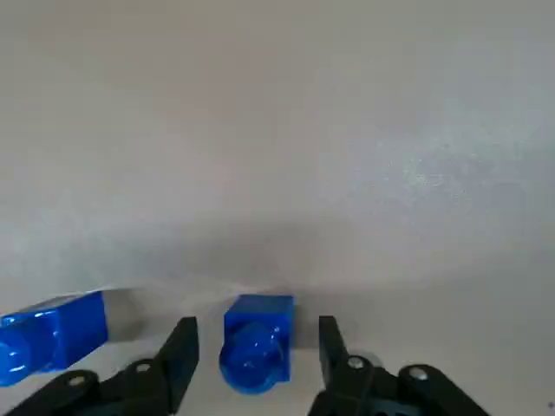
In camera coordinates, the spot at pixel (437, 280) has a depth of 7 in.
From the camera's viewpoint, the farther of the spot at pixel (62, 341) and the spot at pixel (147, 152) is the spot at pixel (147, 152).
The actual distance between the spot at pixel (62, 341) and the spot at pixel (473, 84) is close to 10 in.
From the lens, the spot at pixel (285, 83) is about 8 in away.
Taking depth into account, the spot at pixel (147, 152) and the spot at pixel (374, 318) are 6 in apart.
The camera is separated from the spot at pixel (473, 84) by 7 in.
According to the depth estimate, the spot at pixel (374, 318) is 7 in from the camera.
